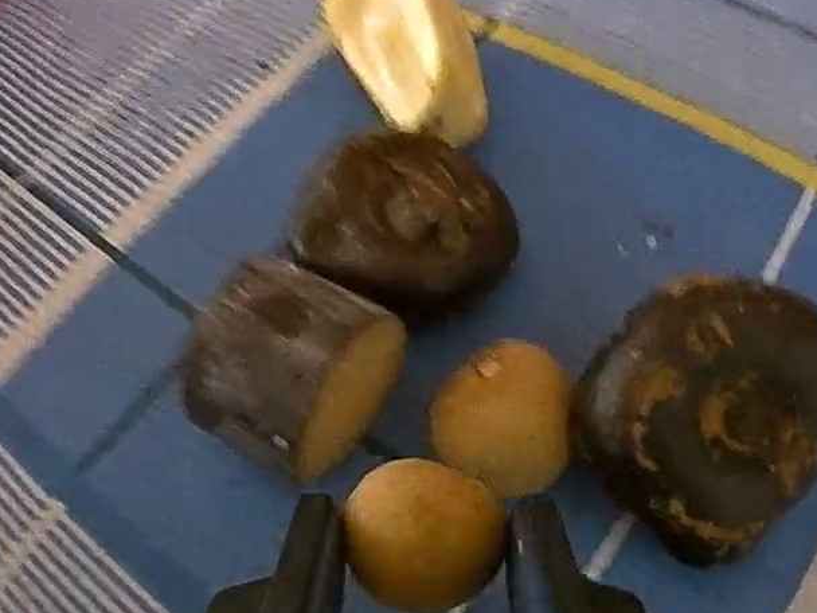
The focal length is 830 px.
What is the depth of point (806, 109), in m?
0.189
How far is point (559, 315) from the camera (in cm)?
17.1
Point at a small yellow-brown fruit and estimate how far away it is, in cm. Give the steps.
Pixel: (422, 528)
Edge pixels: (392, 607), (448, 466)
Apparent span = √((448 − 392)² + (607 − 466)²) = 152 px
True span ≈ 2.2 cm
Distance from the camera = focal length × true span ÷ apparent span = 830 × 2.2 ÷ 152 = 12.0 cm
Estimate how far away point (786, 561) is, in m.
0.139
